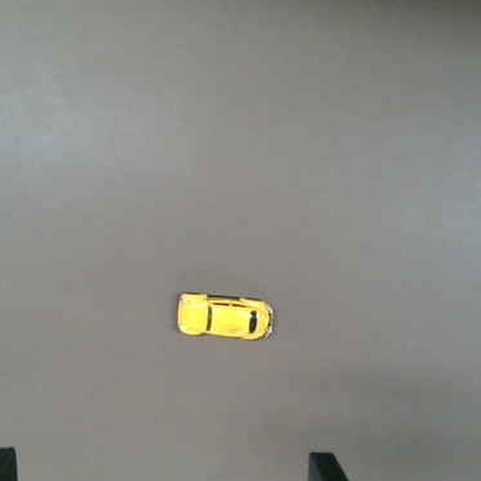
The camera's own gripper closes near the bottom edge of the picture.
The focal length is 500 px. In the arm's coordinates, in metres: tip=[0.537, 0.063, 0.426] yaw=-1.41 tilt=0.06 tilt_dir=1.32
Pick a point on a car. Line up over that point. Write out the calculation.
Car: at (225, 316)
Where the gripper would land: (205, 299)
Error right in the picture ≈ 0.023 m
Error up in the picture ≈ -0.017 m
Picture right, in the arm's axes = (cos(yaw), sin(yaw)) = (cos(-1.41), sin(-1.41)) = (0.160, -0.987)
Picture up, in the arm's axes = (-sin(yaw), cos(yaw)) = (0.987, 0.160)
Move = error right * picture right + error up * picture up = 0.023 * (0.160, -0.987) + (-0.017) * (0.987, 0.160) = (-0.013, -0.025) m
New position = tip + move = (0.537, 0.063) + (-0.013, -0.025) = (0.524, 0.038) m
Length of the move = sqrt((-0.013)^2 + (-0.025)^2) = 0.028 m
Already lined up (within 0.02 m)? 0.028 >= 0.02, so no
